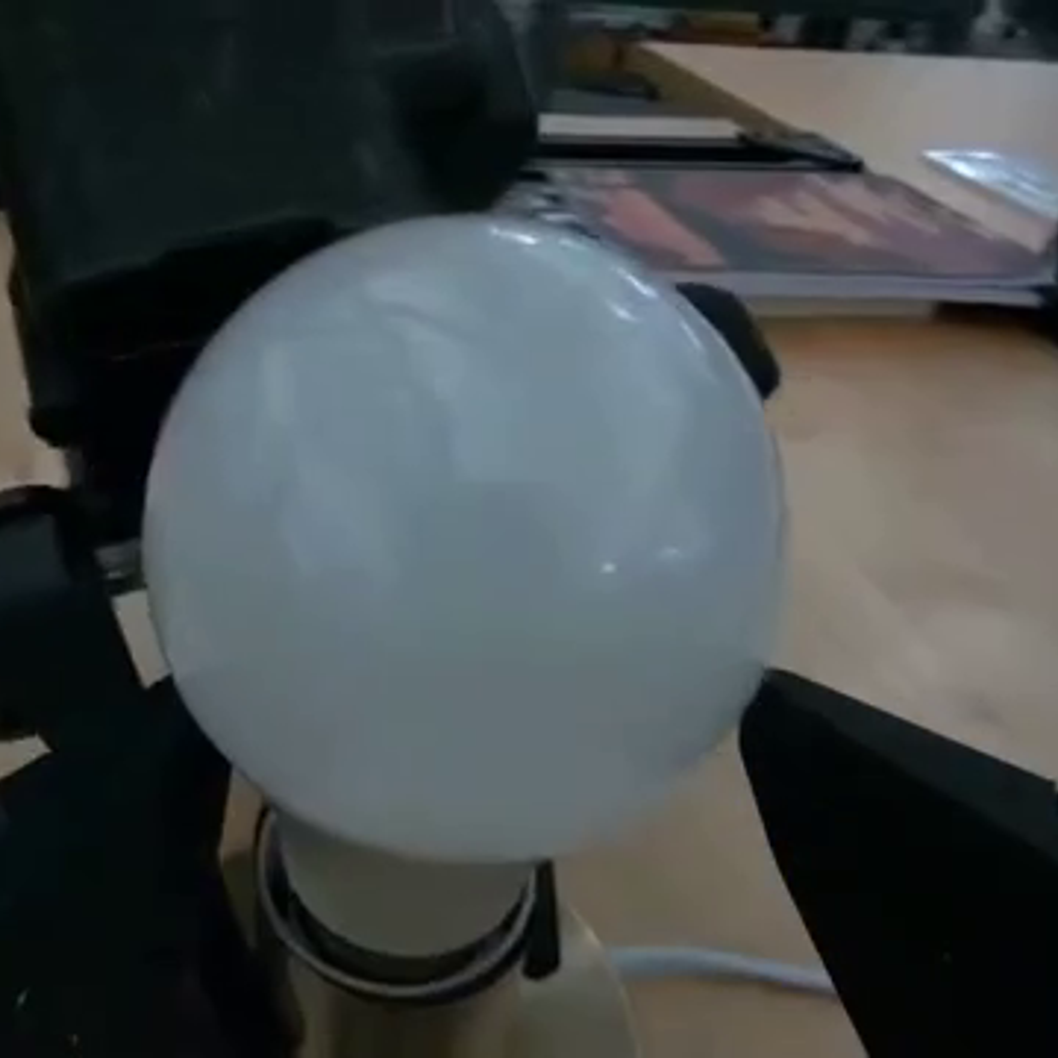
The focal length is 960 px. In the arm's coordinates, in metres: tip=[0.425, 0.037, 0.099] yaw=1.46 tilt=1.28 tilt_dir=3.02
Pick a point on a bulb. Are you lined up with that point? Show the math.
Bulb: at (462, 483)
Where the gripper would land if lowered vertically: (483, 696)
Gap right in the image ≈ -0.007 m
Gap up in the image ≈ -0.015 m, ignoring height (the point only appears above the landing spot because of the viewpoint)
Image right, in the arm's axes = (cos(yaw), sin(yaw)) = (cos(1.46), sin(1.46)) = (0.111, 0.994)
Image up, in the arm's axes = (-sin(yaw), cos(yaw)) = (-0.994, 0.111)
Move = gap right · image right + gap up · image up = -0.007 · (0.111, 0.994) + (-0.015) · (-0.994, 0.111) = (0.014, -0.009) m
Target = tip + move = (0.425, 0.037) + (0.014, -0.009) = (0.439, 0.028) m
Distance to move = √(0.014² + (-0.009)²) = 0.017 m
Lined up (within 0.02 m)? 0.017 < 0.02, so yes
